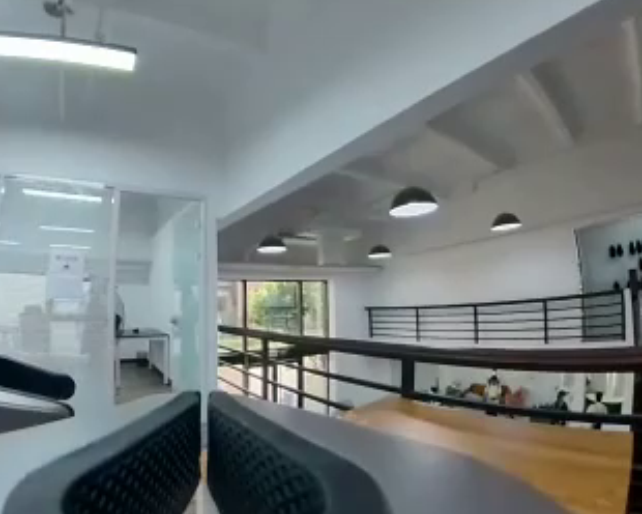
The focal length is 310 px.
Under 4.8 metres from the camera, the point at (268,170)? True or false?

true

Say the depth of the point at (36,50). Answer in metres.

1.14 metres

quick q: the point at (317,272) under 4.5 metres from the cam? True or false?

false

